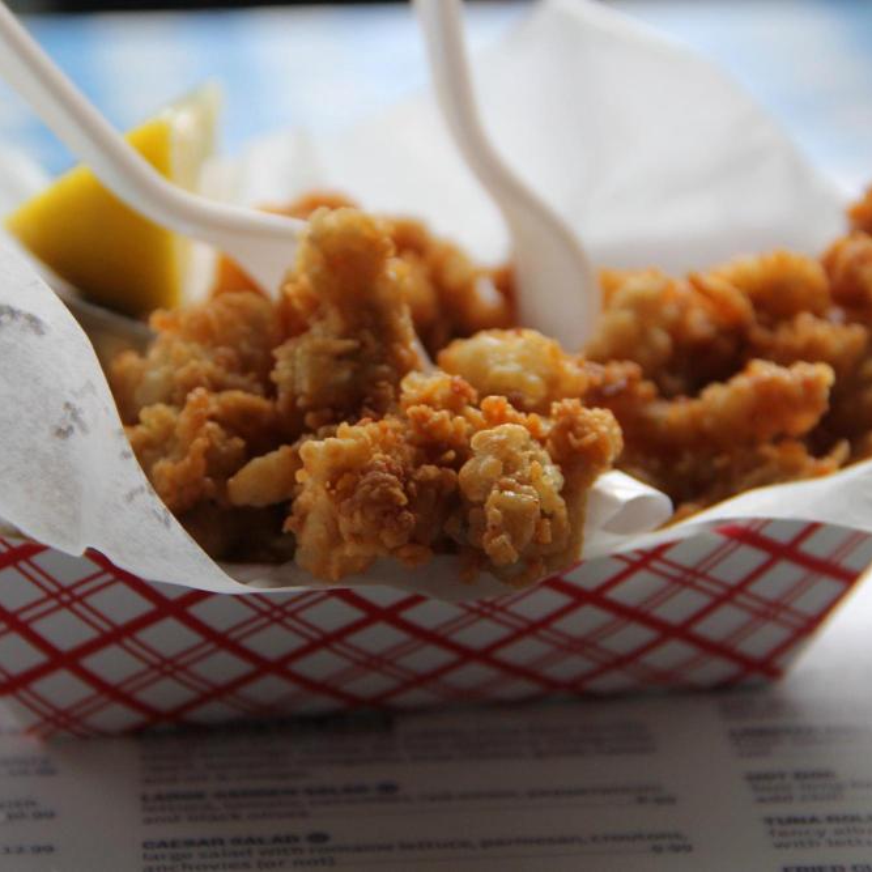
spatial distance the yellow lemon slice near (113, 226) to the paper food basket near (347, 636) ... 3.4 inches.
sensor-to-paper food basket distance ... 11.2 inches.
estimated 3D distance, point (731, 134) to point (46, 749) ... 7.4 inches.
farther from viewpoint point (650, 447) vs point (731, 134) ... Point (731, 134).
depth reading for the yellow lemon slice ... 12.8 inches.
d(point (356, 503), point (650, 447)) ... 2.5 inches.
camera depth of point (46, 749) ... 12.0 inches.
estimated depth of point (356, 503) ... 10.2 inches.
